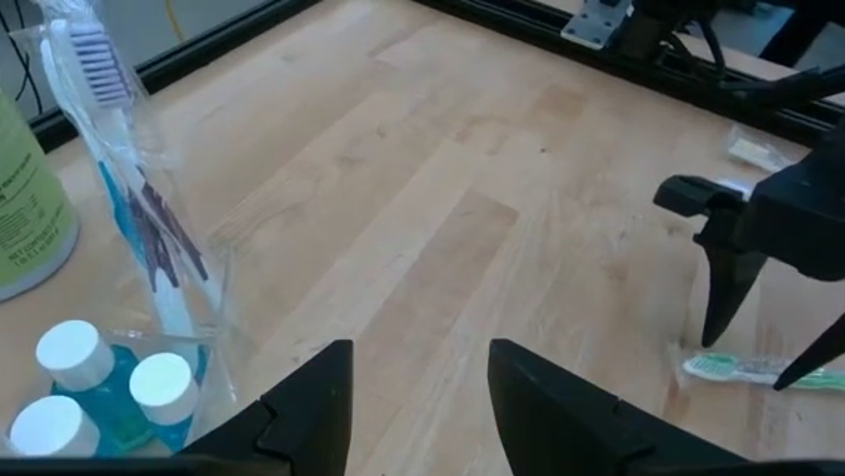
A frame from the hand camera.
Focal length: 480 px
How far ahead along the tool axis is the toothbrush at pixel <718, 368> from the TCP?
approx. 7.0 inches
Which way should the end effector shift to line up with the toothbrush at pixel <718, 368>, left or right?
right
